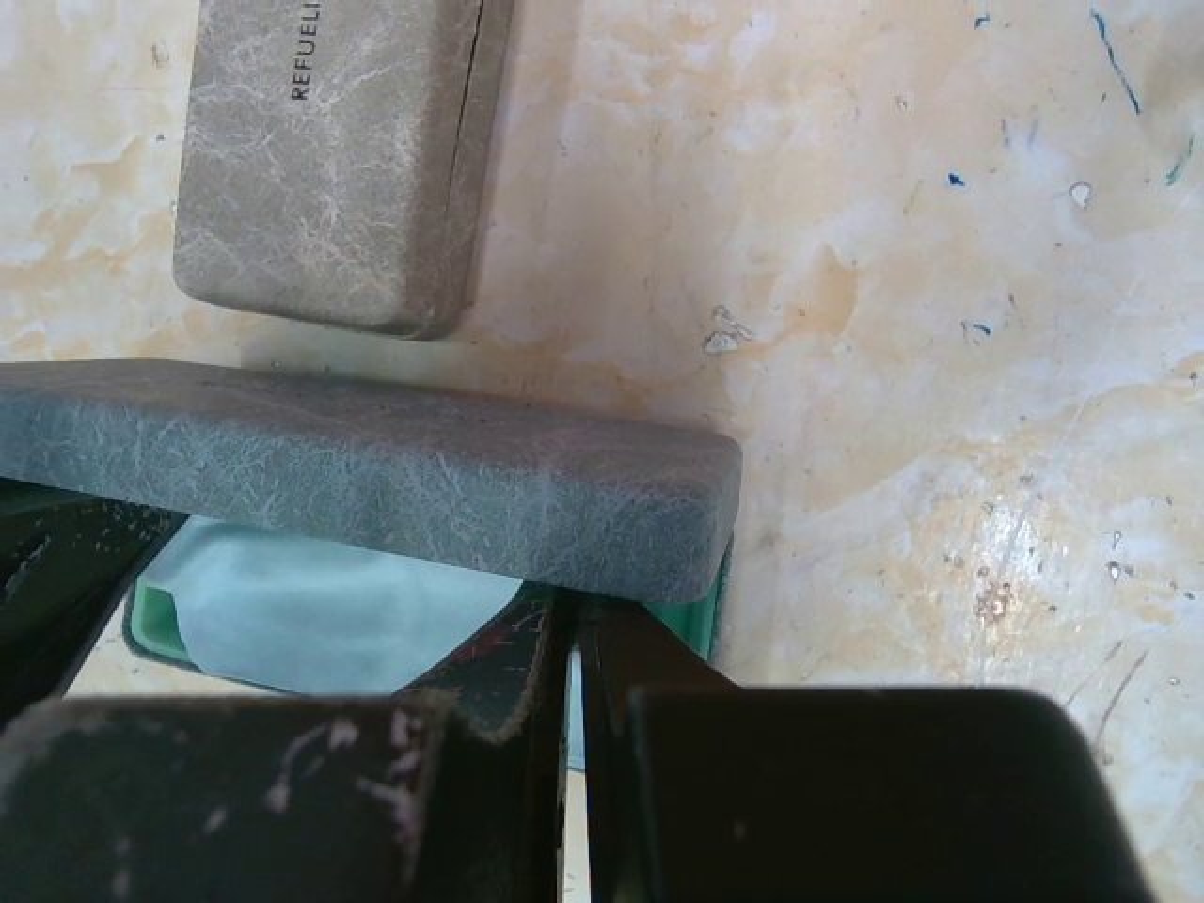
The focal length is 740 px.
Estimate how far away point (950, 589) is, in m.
0.170
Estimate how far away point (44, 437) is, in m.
0.128
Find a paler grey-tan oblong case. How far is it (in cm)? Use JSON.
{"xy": [341, 117], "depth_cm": 16.4}
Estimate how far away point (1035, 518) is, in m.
0.165
